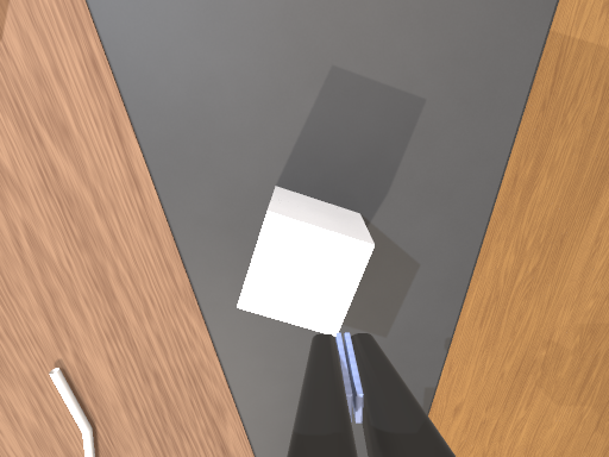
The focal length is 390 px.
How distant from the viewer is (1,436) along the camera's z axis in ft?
0.73

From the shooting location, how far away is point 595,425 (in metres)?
1.15

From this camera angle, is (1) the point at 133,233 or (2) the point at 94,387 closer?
(1) the point at 133,233

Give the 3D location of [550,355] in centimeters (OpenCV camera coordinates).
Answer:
(67.3, 34.7, 107.8)

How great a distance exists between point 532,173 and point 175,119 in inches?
37.68

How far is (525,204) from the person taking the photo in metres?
0.94

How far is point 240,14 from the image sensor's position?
0.16m

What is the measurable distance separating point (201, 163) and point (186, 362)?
10.6 centimetres

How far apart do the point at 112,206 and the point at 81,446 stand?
5.82 inches

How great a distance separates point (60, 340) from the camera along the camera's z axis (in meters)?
0.20

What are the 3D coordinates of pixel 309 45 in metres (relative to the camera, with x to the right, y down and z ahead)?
(0.002, -0.074, 0.160)

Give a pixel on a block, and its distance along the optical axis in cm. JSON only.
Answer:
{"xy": [306, 262], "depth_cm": 14.5}

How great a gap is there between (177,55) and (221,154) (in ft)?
0.14

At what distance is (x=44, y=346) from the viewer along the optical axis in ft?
0.67

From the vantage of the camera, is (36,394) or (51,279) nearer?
(51,279)

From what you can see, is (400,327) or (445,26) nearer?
(445,26)

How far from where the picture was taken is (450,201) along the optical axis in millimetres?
180

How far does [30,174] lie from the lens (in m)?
0.18
